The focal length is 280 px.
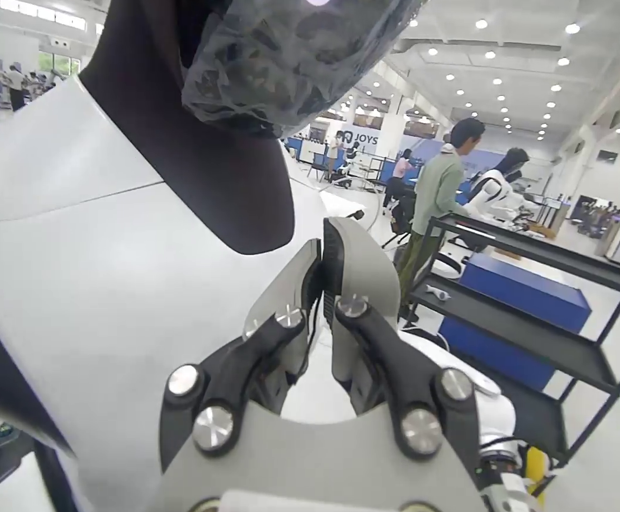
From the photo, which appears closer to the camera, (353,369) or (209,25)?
(353,369)

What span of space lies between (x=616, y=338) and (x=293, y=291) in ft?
13.790

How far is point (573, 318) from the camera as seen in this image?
143.5cm

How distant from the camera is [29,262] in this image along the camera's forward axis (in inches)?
5.42

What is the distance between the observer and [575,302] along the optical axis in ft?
4.769

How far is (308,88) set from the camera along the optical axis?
5.97 inches

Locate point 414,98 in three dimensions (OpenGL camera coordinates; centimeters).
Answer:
(219.6, 326.3, -556.9)

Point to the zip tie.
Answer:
(310, 329)

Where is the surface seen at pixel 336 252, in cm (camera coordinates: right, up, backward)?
(1.1, 0.1, -11.2)

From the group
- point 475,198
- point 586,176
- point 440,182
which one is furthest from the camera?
point 586,176

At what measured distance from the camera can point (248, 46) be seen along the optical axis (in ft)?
0.413

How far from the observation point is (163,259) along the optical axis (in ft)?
0.552

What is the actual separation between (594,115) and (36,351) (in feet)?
24.924

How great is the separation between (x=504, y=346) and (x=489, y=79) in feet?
20.378

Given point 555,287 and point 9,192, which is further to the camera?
point 555,287

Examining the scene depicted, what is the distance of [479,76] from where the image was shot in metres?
5.379

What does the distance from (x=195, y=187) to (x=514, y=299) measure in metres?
1.933

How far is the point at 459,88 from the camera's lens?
221.56 inches
